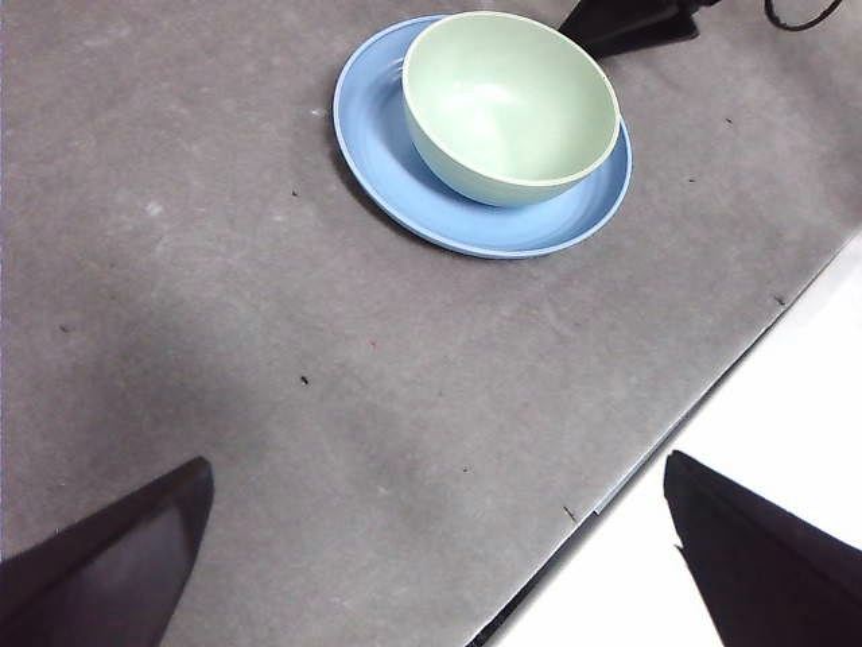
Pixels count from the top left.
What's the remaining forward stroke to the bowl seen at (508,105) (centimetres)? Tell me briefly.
Something like 34.7 cm.
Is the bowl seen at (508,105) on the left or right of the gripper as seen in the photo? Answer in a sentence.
Pretty sure it's right.
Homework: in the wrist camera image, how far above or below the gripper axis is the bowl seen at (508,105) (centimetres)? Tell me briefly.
Estimate: 6.4 cm up.
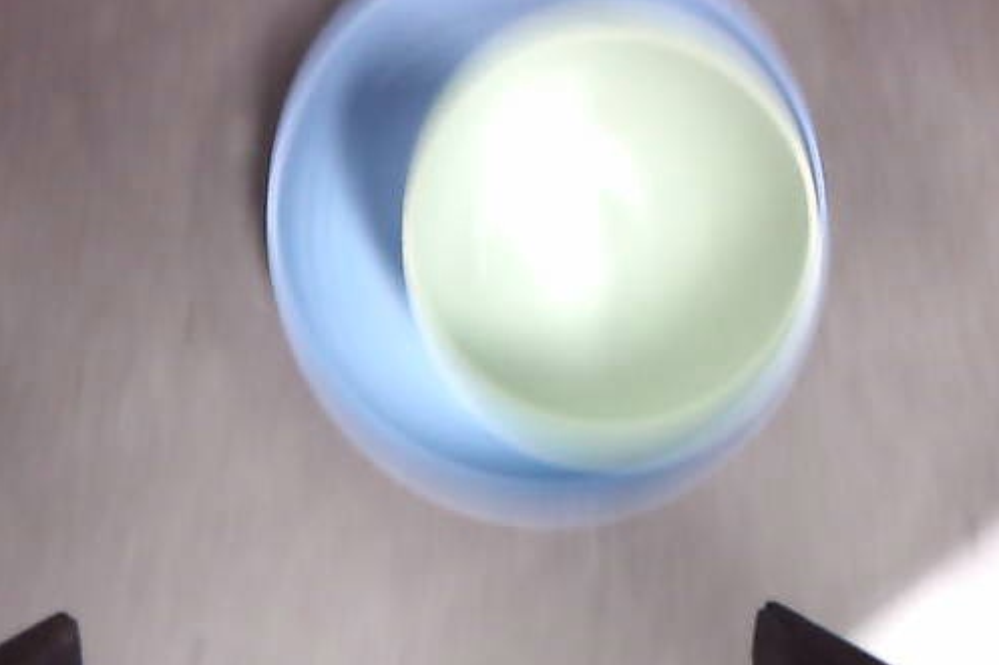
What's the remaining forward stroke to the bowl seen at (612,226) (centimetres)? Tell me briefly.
Something like 23.2 cm.
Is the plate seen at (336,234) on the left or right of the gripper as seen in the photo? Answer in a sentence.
Pretty sure it's left.
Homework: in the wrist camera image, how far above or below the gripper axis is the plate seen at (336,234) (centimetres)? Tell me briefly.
Estimate: 1.9 cm up.
